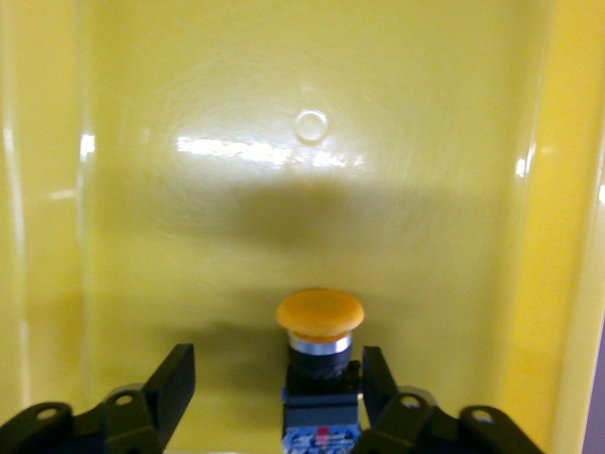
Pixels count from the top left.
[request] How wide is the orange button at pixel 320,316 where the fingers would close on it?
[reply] 38 mm
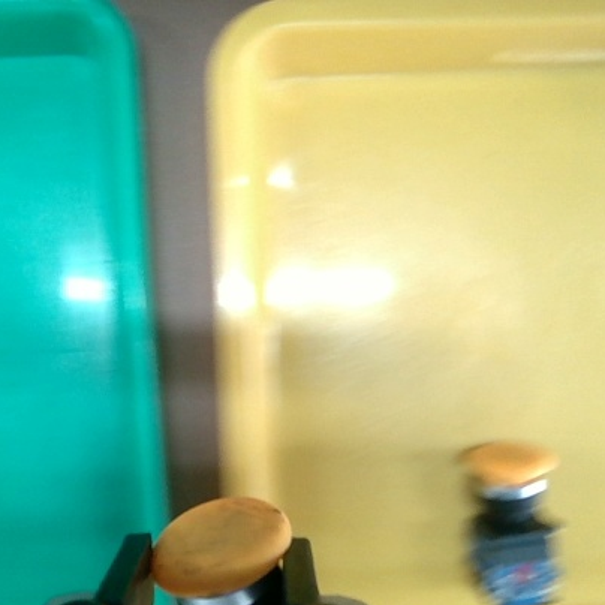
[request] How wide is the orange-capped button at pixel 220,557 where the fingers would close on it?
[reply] 38 mm
